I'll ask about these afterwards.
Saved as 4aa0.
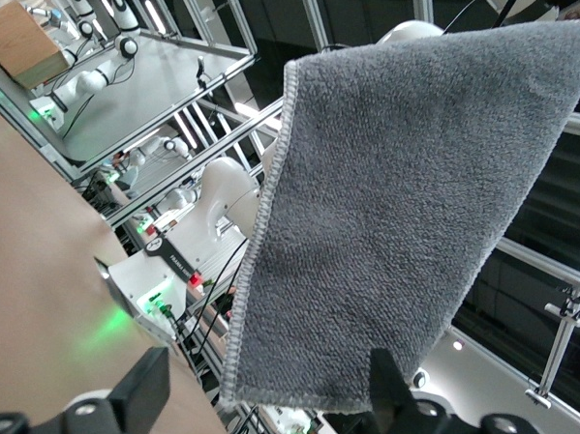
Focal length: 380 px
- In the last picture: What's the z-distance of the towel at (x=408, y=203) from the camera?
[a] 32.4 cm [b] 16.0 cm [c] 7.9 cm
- [b] 16.0 cm
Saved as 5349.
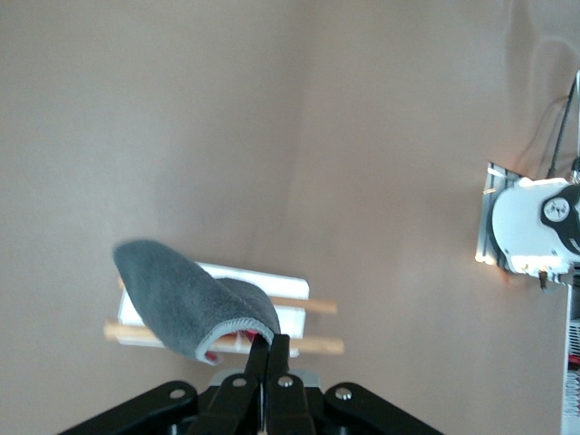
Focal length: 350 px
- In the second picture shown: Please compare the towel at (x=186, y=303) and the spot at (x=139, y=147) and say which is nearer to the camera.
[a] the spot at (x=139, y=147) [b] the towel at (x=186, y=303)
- [b] the towel at (x=186, y=303)
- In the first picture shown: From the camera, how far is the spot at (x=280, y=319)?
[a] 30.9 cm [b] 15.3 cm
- [b] 15.3 cm
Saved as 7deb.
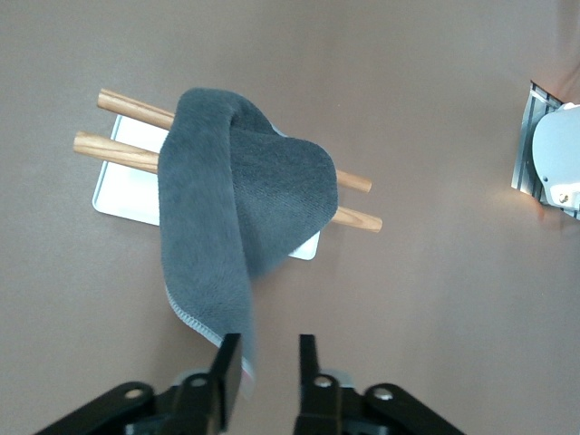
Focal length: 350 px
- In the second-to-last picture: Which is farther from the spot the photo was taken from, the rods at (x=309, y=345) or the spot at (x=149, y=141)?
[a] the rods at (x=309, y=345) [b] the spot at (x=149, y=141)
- [b] the spot at (x=149, y=141)
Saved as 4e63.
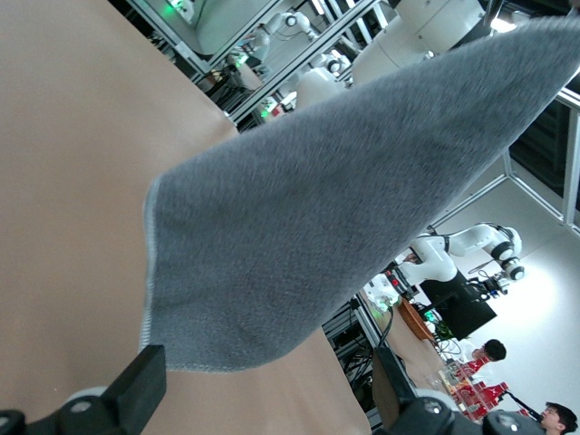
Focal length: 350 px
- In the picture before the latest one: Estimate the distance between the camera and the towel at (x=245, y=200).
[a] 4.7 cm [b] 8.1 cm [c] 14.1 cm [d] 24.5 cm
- [d] 24.5 cm
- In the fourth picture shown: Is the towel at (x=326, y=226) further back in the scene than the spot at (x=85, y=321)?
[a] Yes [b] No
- [b] No
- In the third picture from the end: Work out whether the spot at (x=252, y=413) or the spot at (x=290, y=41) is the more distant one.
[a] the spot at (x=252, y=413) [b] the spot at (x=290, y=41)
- [b] the spot at (x=290, y=41)
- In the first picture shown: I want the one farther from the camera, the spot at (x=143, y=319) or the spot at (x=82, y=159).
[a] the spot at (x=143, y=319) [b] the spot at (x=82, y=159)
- [b] the spot at (x=82, y=159)
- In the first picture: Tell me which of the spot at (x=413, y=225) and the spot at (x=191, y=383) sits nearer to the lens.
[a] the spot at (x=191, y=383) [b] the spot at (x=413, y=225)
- [b] the spot at (x=413, y=225)
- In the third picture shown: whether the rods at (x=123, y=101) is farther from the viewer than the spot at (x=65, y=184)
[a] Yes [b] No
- [b] No
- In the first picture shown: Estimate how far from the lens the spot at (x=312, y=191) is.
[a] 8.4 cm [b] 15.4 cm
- [b] 15.4 cm
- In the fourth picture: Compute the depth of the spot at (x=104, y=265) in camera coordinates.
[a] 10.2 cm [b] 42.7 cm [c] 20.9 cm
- [b] 42.7 cm
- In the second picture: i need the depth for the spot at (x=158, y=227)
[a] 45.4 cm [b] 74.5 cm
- [a] 45.4 cm
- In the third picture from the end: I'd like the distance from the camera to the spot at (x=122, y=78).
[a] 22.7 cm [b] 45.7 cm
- [b] 45.7 cm
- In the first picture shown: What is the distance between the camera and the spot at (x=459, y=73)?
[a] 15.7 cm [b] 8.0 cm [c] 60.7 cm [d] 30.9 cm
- [a] 15.7 cm
